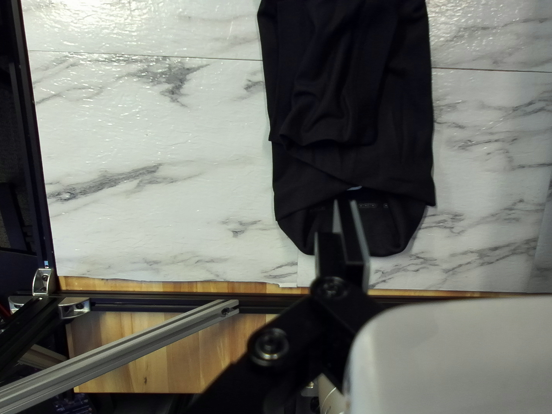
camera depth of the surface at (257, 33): 45cm
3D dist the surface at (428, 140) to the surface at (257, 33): 23cm
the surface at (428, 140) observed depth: 46cm
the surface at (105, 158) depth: 49cm
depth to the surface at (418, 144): 46cm
